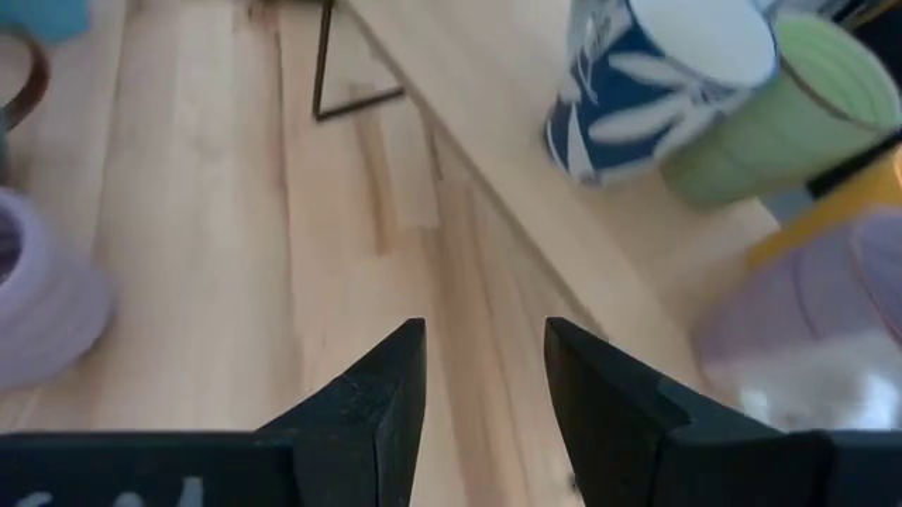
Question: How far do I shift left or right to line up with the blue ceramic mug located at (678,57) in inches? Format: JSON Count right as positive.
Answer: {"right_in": 4}

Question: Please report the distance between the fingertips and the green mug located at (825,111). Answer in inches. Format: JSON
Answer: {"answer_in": 9}

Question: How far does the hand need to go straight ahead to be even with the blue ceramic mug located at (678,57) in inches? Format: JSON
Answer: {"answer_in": 5}

